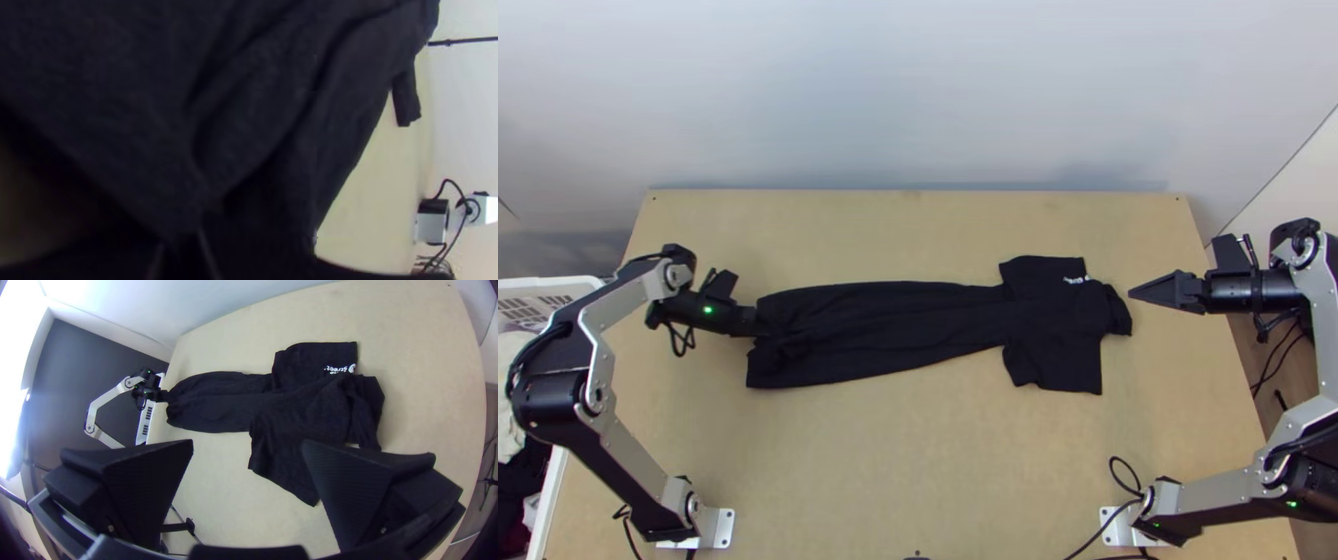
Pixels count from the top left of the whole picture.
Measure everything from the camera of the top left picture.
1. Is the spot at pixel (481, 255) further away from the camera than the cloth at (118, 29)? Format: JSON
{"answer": true}
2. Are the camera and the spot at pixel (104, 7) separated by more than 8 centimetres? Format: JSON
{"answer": true}
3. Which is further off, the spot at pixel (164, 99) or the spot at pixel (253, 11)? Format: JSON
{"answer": "spot at pixel (253, 11)"}
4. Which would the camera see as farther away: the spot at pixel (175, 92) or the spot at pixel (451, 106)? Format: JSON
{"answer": "spot at pixel (451, 106)"}
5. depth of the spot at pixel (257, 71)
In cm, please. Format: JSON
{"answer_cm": 16.1}
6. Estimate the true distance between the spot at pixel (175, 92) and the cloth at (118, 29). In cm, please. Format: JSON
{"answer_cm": 2.9}
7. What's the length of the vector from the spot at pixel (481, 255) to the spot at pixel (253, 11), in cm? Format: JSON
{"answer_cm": 228.6}
